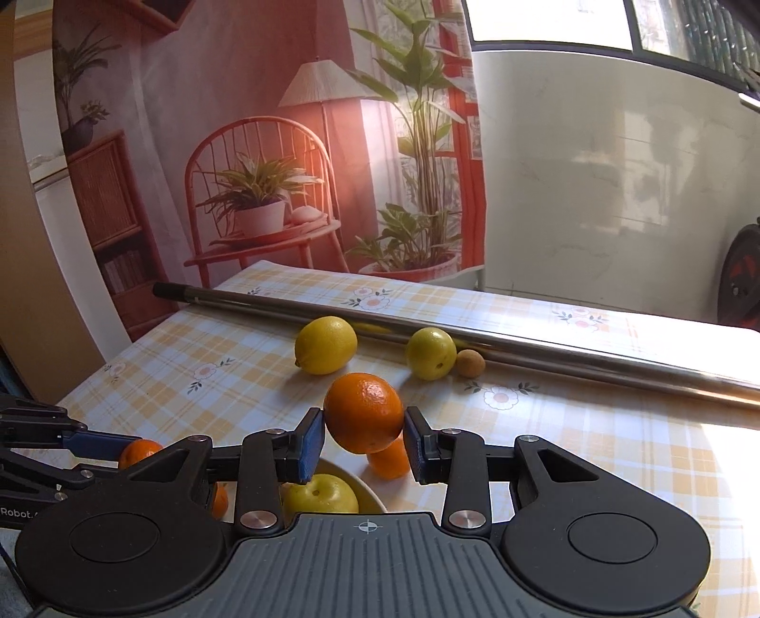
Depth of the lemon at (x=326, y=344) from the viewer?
33 cm

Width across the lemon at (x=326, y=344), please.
6 cm

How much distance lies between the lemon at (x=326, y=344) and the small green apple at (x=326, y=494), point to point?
17 cm

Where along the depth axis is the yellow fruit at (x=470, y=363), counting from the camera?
31 cm

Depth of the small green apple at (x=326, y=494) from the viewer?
19 cm

